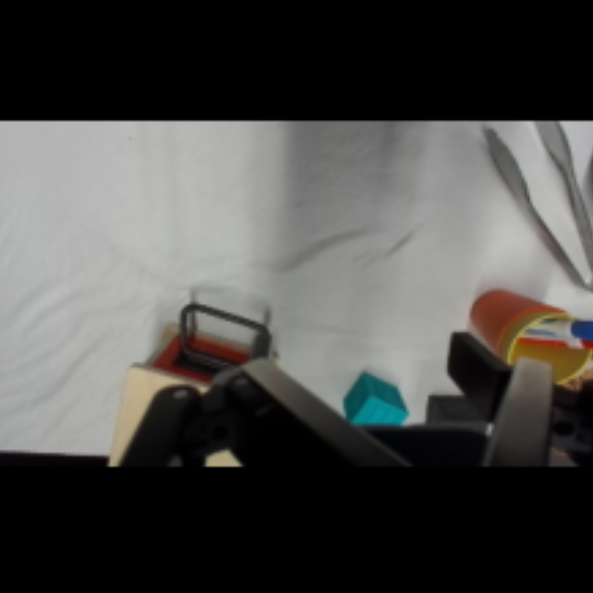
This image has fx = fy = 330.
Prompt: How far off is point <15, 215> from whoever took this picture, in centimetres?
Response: 38.5

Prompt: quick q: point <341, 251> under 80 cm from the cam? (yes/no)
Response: Yes

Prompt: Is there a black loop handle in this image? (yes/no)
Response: Yes

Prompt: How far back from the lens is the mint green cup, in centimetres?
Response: Can't see any mint green cup

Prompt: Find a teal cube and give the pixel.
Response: <377, 399>

